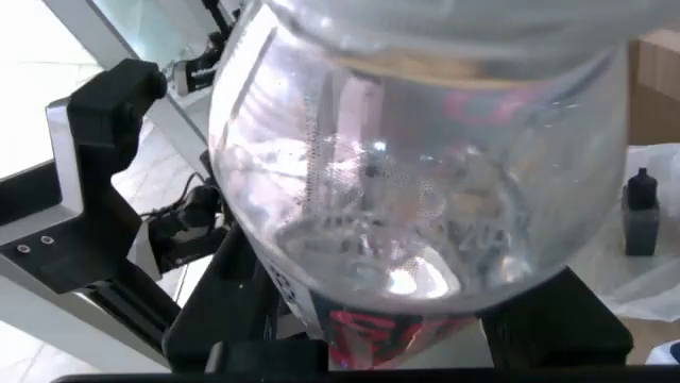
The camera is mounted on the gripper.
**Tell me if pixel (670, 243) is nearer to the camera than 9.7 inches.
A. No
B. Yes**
A

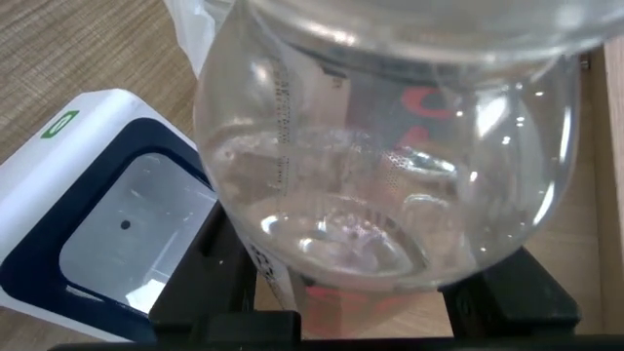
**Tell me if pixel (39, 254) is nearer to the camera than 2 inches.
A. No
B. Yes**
A

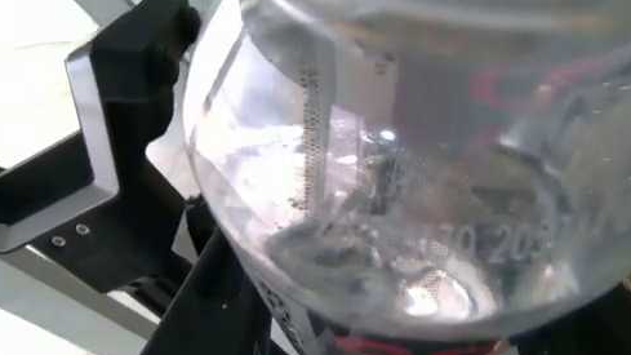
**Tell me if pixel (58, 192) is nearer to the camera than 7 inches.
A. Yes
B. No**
B

